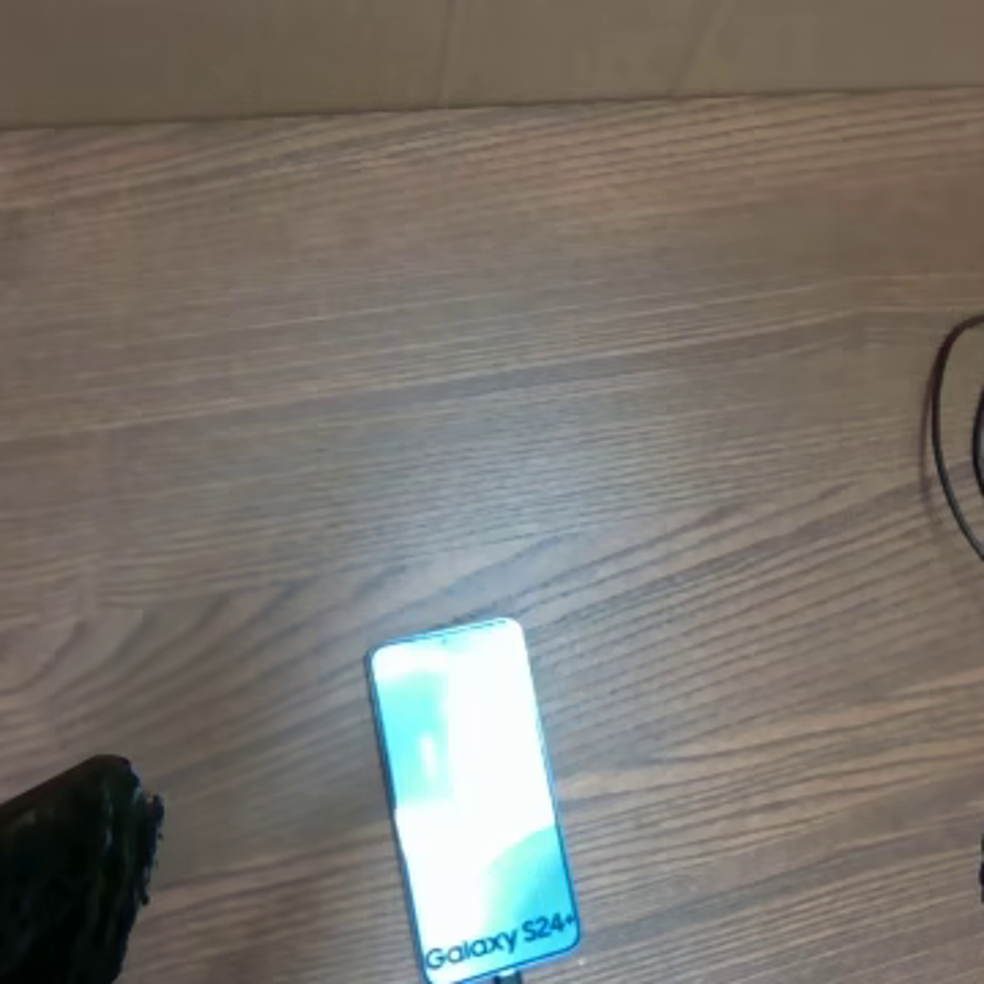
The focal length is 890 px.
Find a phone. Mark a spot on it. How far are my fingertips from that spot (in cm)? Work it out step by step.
Where the fingertips would meet: pixel (573, 807), depth ≈ 9.5 cm
Phone: pixel (455, 698), depth ≈ 43.0 cm
Ahead = object depth − fingertip depth = 43.0 − 9.5 = 33.5 cm
Right of the fingertips ≈ -6.0 cm
Down from the fingertips ≈ 6.5 cm
Distance = √(ahead² + right² + down²) = √(33.5² + (-6.0)² + 6.5²) = 34.6 cm
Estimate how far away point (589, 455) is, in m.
0.485
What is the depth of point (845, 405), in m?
0.531
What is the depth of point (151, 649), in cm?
41.0
